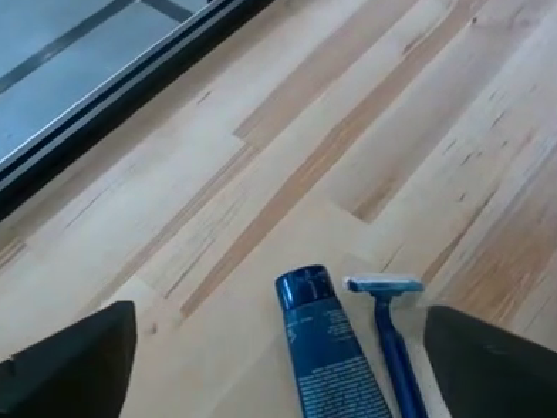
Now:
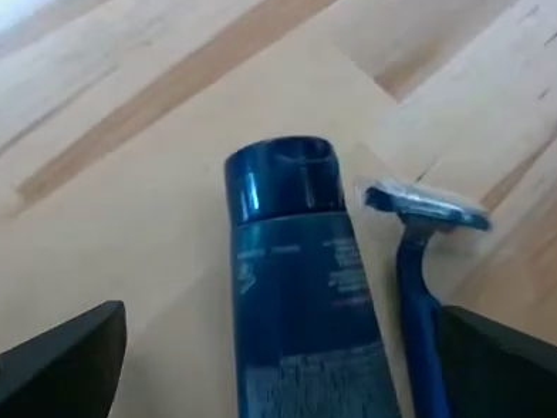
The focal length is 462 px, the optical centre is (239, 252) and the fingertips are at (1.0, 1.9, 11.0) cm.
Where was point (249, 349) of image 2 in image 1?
[298, 368]
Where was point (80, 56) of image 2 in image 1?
[197, 237]
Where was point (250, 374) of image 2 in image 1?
[301, 380]
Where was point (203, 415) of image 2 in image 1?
[284, 406]
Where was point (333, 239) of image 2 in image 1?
[328, 311]
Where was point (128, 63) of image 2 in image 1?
[220, 236]
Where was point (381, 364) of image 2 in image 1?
[364, 366]
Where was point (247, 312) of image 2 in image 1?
[294, 351]
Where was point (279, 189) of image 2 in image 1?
[300, 292]
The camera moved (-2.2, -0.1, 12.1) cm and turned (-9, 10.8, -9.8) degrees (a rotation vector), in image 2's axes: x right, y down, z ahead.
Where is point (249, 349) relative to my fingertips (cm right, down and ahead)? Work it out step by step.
Match in image 1: (298, 368)
Lens distortion: small
Corrected for the turn = (298, 368) rotated by (9, -10.8, 9.8) degrees = (197, 294)
Disparity in y = 294 - 349 = -55 px
Pixels from centre = 294 - 252 = 42 px
Depth = (focal length * move down - pixels from centre * move ahead) / disparity = (462 * (-0.1) - 42 * 12.1) / (-55) = (-46.2 - 508.2) / (-55) = -554.4 / (-55) = 10.1 cm
Right of the camera = (x - centre x) * depth / focal length = (249 - 239) * 10.1 / 462 = 0.2 cm
Down from the camera = (y - centre y) * depth / focal length = (349 - 252) * 10.1 / 462 = 2.1 cm
From the fingertips = (right, down, depth) - fingertips = (0.2, 2.1, 10.1) - (1.0, 1.9, 11.0) = (-0.8, 0.2, -0.9) cm
Between the fingers? yes
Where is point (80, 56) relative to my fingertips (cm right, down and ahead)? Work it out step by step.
Match in image 1: (197, 237)
Lens distortion: small
Corrected for the turn = (197, 237) rotated by (9, -10.8, 9.8) degrees = (115, 147)
Disparity in y = 147 - 56 = 91 px
Pixels from centre = 147 - 252 = -105 px
Depth = (focal length * move down - pixels from centre * move ahead) / disparity = (462 * (-0.1) - (-105) * 12.1) / 91 = (-46.2 - (-1270.5)) / 91 = 1224.3 / 91 = 13.5 cm
Right of the camera = (x - centre x) * depth / focal length = (80 - 239) * 13.5 / 462 = -4.6 cm
Down from the camera = (y - centre y) * depth / focal length = (56 - 252) * 13.5 / 462 = -5.7 cm
From the fingertips = (right, down, depth) - fingertips = (-4.6, -5.7, 13.5) - (1.0, 1.9, 11.0) = (-5.6, -7.6, 2.5) cm
Between the fingers? no
